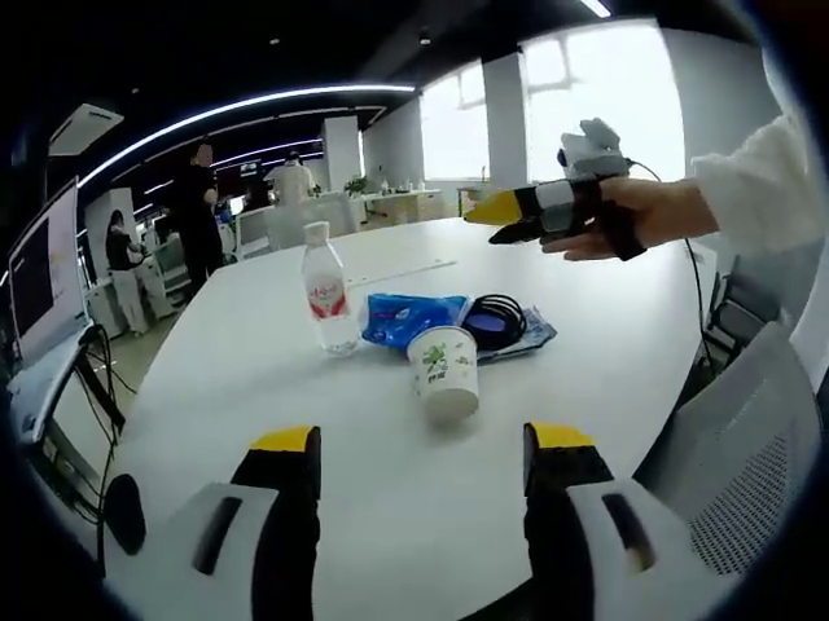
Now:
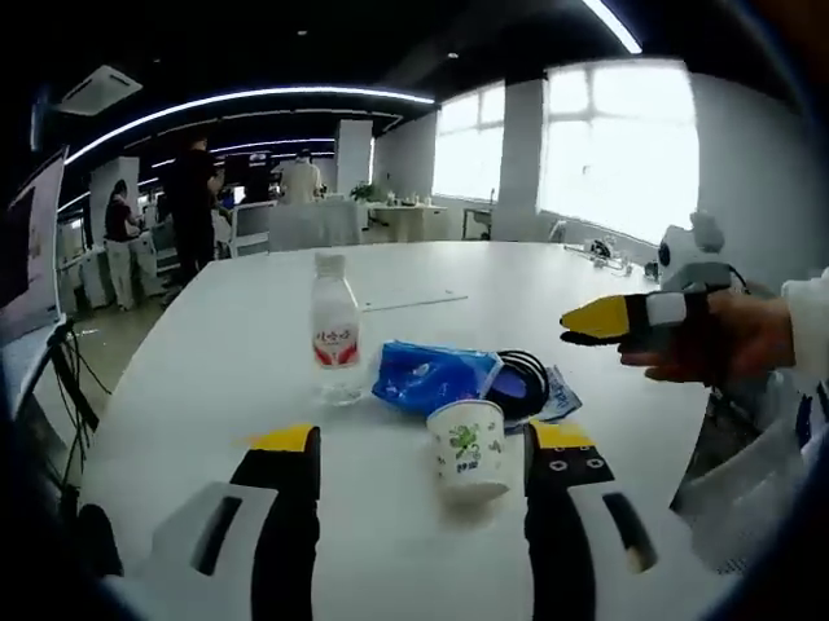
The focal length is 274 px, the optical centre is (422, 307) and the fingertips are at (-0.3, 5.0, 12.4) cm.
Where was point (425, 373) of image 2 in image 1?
[406, 316]
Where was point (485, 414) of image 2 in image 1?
[452, 336]
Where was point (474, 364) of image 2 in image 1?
[448, 303]
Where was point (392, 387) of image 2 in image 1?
[380, 332]
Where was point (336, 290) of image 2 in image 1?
[322, 255]
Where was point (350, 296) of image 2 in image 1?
[335, 259]
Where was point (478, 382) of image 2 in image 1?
[451, 317]
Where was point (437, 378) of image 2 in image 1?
[417, 319]
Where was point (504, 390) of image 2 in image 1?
[482, 326]
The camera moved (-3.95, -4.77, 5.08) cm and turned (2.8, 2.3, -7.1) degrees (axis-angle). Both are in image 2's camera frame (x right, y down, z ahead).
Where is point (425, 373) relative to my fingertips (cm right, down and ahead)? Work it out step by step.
In image 1: (406, 316)
Lens distortion: small
Without the rotation = (406, 316) rotated by (-2.8, -2.3, 7.1) degrees = (393, 327)
Shift in y = 327 - 373 = -46 px
Pixels from centre = 327 - 307 = 20 px
Depth = (focal length * move down - pixels from centre * move ahead) / shift = (274 * (-4.77) - 20 * 5.08) / (-46) = (-1306.98 - 101.6) / (-46) = -1408.58 / (-46) = 30.6 cm
Right of the camera = (x - centre x) * depth / focal length = (425 - 422) * 30.6 / 274 = 0.3 cm
Down from the camera = (y - centre y) * depth / focal length = (373 - 307) * 30.6 / 274 = 7.4 cm
From the fingertips = (right, down, depth) - fingertips = (0.3, 7.4, 30.6) - (-0.3, 5.0, 12.4) = (0.6, 2.4, 18.2) cm
Would closing now pinch that exact spot? no
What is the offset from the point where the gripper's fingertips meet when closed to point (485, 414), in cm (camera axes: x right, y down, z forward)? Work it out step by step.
In image 1: (452, 336)
Lens distortion: too large to triangulate
Depth by eye ≈ 22.4 cm
Right of the camera ≈ 5.5 cm
Down from the camera ≈ 9.4 cm
From the fingertips = (right, down, depth) - fingertips = (5.5, 9.4, 22.4) - (-0.3, 5.0, 12.4) = (5.8, 4.4, 10.0) cm
Would closing now pinch that exact spot? no
